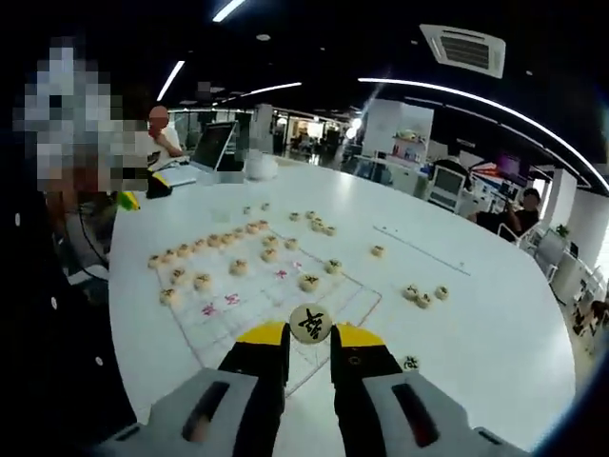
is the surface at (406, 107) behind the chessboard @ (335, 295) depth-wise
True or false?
True
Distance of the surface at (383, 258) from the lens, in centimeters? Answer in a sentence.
In camera coordinates, the surface at (383, 258) has a depth of 37.5 centimeters.
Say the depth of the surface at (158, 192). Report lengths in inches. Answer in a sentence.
Relative to the camera, the surface at (158, 192) sits at a depth of 19.8 inches.
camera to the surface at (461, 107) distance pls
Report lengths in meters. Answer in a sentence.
From the lens, the surface at (461, 107) is about 3.040 meters away.
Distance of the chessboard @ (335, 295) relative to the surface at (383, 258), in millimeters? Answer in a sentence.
The 3D distance between the surface at (383, 258) and the chessboard @ (335, 295) comes to 156 millimeters.
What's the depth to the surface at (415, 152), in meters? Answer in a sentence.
The distance from the camera to the surface at (415, 152) is 3.246 meters.
